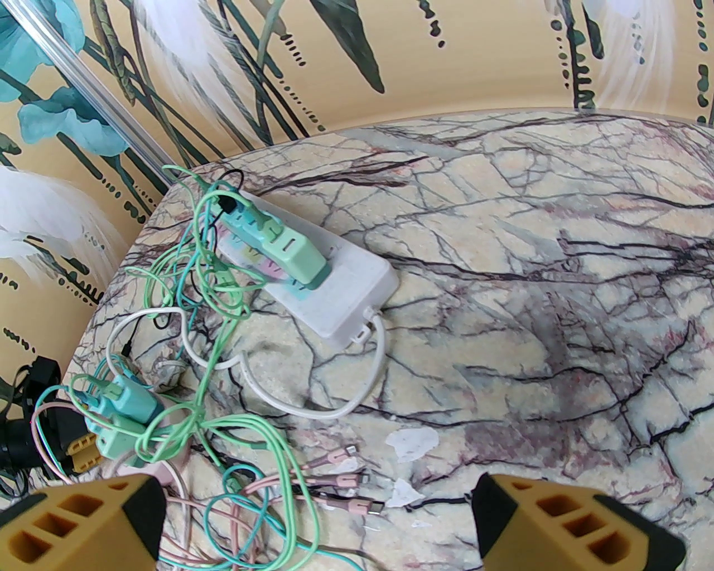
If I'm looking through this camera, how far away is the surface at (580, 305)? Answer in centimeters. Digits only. 21.8
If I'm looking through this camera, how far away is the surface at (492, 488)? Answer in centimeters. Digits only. 8.0
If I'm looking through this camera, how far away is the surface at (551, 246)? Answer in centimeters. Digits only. 25.4
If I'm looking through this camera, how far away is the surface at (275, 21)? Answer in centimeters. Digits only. 38.7
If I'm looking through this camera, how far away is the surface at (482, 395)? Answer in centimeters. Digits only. 22.5
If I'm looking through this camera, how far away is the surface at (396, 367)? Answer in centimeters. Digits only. 26.8
